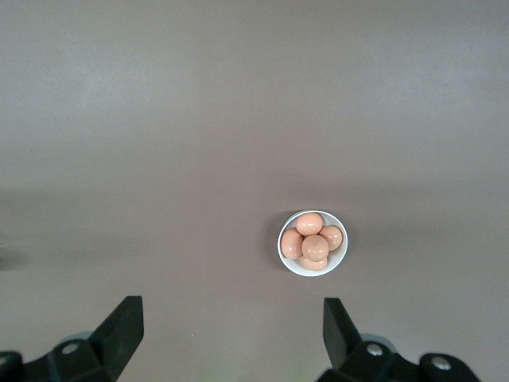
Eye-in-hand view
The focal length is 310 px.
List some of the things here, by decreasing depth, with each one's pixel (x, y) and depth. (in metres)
- white bowl: [336, 257]; 0.529 m
- brown egg: [320, 265]; 0.519 m
- brown egg: [332, 235]; 0.516 m
- brown egg: [292, 241]; 0.514 m
- brown egg: [310, 223]; 0.507 m
- brown egg: [315, 247]; 0.494 m

